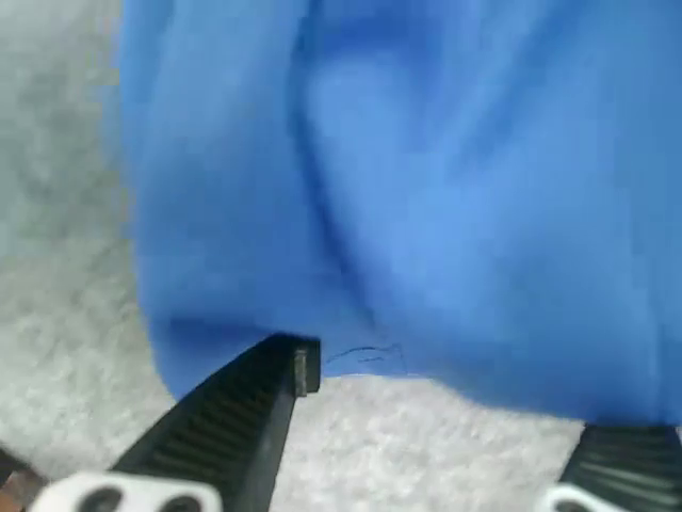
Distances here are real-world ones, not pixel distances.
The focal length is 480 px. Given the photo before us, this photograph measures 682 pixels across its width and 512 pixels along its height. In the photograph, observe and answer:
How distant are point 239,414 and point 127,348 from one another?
0.280ft

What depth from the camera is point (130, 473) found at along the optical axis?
7.6 centimetres

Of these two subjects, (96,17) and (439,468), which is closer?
(96,17)

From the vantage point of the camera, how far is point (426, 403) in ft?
0.567

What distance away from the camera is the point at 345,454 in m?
0.192

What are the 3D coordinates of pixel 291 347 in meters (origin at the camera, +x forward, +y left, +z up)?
(0.121, 0.011, -0.024)

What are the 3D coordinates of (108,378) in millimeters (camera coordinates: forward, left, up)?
(172, 81, -45)

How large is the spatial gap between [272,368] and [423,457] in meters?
0.108

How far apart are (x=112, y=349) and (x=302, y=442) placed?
78 millimetres

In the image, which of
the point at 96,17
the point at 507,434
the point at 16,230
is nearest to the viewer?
the point at 96,17

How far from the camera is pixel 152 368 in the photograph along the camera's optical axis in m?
0.167

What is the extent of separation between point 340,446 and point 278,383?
3.77 inches

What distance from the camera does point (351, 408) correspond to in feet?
0.578

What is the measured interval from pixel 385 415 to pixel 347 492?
53 millimetres

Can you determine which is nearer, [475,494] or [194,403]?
[194,403]

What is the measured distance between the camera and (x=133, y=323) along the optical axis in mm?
156

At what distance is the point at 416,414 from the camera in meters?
0.176

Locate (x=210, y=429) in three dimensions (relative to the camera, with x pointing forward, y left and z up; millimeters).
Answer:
(90, 23, -33)

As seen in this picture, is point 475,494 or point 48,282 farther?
point 475,494

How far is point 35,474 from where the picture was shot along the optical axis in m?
0.210

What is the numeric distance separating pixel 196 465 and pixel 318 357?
4.7 cm

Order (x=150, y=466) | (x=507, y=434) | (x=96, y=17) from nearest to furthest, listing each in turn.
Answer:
(x=150, y=466), (x=96, y=17), (x=507, y=434)

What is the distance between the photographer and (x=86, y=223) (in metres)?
0.136
